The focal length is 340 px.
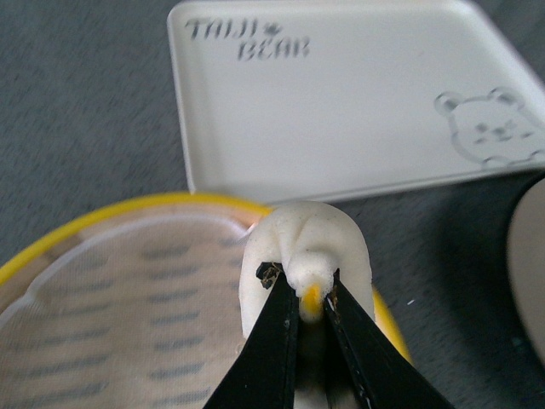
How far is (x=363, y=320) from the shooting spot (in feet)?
0.243

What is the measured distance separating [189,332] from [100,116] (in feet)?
0.681

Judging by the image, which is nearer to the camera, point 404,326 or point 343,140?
point 404,326

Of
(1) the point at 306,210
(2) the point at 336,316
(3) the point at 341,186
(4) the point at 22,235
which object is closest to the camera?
(2) the point at 336,316

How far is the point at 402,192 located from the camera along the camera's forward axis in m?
0.287

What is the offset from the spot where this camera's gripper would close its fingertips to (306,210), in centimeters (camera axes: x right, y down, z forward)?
(0.2, -2.1, 0.1)

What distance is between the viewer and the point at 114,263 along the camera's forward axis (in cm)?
19.3

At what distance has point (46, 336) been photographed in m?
0.174

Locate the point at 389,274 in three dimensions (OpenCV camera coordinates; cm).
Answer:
(8.6, 4.8, 24.8)

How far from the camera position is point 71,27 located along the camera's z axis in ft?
1.153

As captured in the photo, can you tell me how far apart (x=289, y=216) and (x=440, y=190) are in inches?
9.51

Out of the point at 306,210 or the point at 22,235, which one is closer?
the point at 306,210

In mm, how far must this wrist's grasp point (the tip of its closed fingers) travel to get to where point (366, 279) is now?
20

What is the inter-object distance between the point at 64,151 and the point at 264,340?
269 mm

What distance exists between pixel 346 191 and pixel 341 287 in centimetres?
20.3

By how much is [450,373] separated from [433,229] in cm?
10.6

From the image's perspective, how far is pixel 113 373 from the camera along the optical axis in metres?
0.172

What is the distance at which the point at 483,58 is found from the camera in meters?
0.408

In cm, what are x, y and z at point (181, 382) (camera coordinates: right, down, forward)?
(-4.7, 8.9, 17.5)

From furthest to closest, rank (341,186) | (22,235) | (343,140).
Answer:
(343,140), (341,186), (22,235)

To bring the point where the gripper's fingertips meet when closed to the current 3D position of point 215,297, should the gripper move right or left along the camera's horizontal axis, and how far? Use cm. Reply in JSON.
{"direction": "left", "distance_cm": 4.2}

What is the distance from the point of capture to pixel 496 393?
0.218m

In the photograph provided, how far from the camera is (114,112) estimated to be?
0.294 meters

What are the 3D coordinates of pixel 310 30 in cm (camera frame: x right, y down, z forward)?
(4.5, -21.0, 39.5)

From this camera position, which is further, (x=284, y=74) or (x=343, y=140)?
(x=284, y=74)

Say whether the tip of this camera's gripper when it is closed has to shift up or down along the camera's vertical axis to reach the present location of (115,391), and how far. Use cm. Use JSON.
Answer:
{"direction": "down", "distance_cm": 7.0}

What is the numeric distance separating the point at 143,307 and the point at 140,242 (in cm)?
3.7
